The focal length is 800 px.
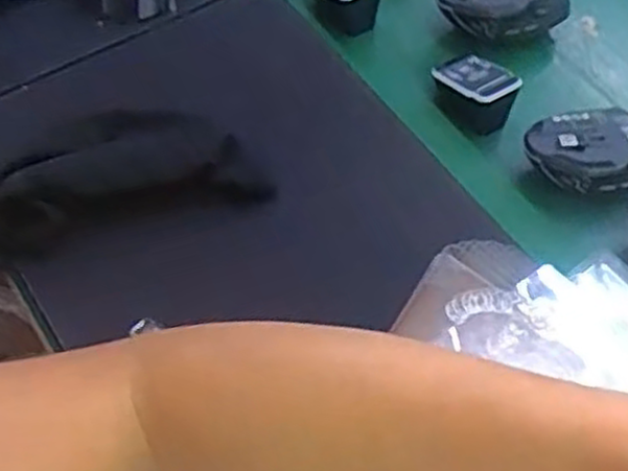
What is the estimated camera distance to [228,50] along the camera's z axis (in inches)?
27.92

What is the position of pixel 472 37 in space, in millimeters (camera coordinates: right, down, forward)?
(137, -171, 690)

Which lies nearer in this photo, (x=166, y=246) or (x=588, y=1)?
(x=166, y=246)

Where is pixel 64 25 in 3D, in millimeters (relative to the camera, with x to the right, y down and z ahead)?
(-218, -184, 731)

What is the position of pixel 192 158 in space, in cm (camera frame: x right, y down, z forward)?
(-8.9, -5.7, 60.6)

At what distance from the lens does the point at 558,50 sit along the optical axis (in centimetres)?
70.5

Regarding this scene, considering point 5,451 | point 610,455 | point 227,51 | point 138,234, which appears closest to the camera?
point 610,455

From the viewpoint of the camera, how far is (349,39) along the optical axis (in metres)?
0.73

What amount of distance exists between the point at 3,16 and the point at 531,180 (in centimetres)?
49.2

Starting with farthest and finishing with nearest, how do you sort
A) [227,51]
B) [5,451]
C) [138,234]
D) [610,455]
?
[227,51]
[138,234]
[5,451]
[610,455]

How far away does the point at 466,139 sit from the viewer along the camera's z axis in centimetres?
65.1

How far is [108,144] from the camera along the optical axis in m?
0.61

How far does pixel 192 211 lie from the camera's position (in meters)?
0.61

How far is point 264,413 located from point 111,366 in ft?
0.26

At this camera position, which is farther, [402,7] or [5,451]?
[402,7]

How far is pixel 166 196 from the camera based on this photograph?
59.6cm

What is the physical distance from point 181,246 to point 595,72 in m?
0.38

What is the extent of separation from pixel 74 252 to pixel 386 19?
361 mm

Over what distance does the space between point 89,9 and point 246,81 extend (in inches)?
6.50

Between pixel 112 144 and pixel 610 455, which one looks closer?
pixel 610 455

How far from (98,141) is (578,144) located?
35.7 centimetres

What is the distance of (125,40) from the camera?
2.352 ft

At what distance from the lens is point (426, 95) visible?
67.1cm
